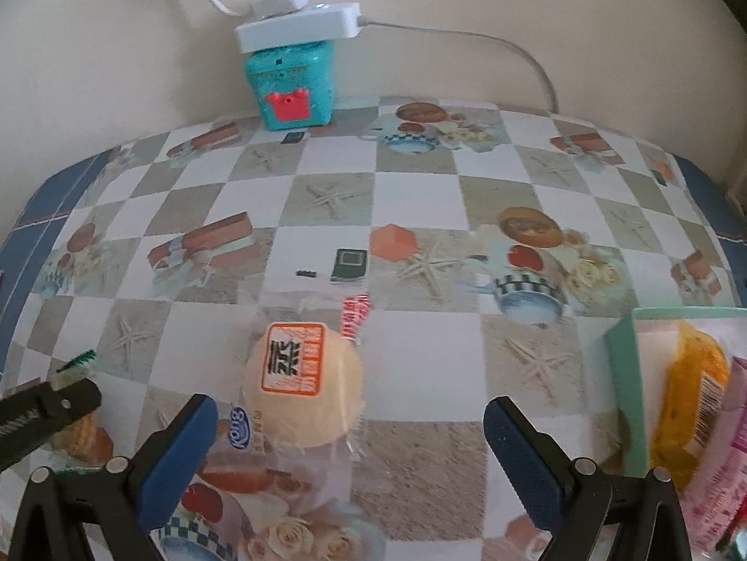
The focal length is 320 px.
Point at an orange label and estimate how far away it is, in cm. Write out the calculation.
Pixel: (291, 369)
Edge pixels: (289, 393), (297, 323)
Size in the image = √((297 - 289)² + (393 - 323)²) = 70 px
Physical size ≈ 2.9 cm
Depth = focal length · physical size / size in the image = 320 · 2.9 / 70 = 13.3 cm
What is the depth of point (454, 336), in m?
0.168
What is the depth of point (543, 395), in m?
0.145
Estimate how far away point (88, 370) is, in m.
0.179
